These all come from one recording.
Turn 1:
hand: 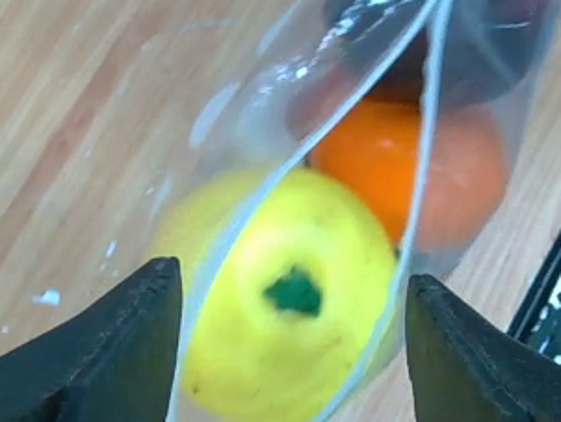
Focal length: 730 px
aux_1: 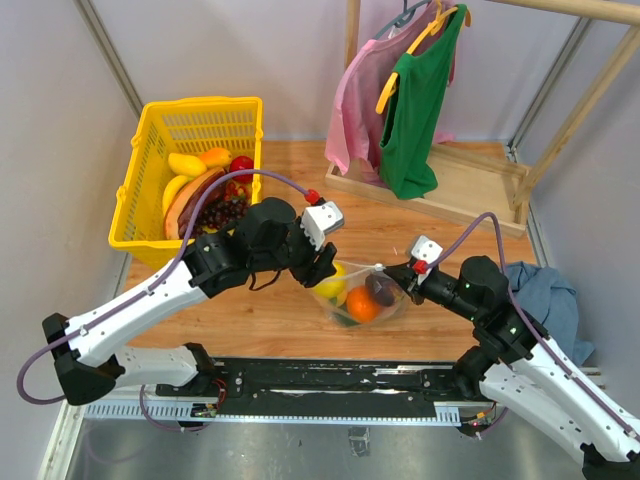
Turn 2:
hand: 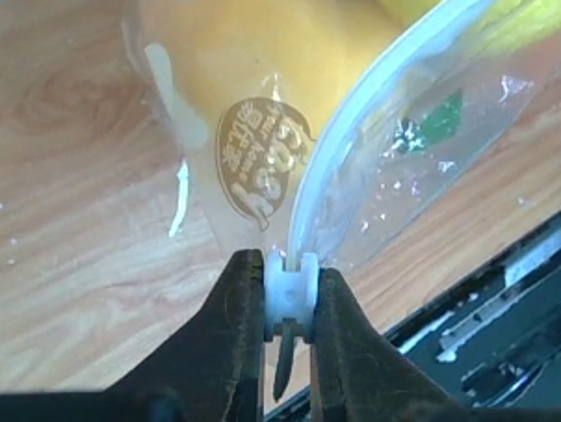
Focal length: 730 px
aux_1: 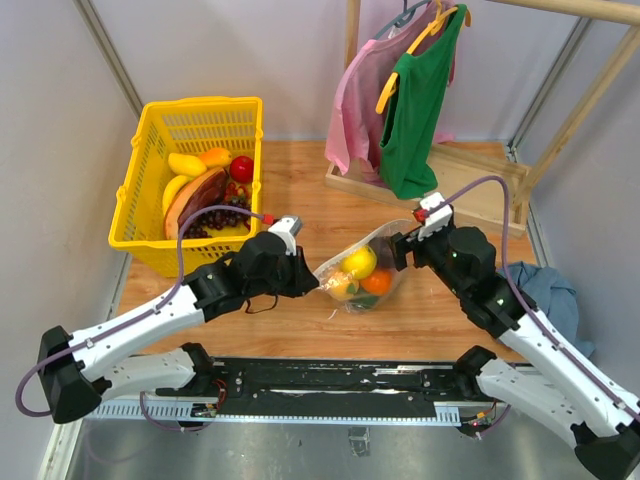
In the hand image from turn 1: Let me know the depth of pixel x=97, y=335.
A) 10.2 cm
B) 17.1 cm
A)
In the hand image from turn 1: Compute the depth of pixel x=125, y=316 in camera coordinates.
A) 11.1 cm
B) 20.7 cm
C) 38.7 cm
A)
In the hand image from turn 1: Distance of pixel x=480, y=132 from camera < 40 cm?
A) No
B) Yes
B)
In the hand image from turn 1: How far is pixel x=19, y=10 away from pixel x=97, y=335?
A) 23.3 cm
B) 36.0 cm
B)
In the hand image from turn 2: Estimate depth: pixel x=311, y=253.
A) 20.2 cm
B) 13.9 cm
B)
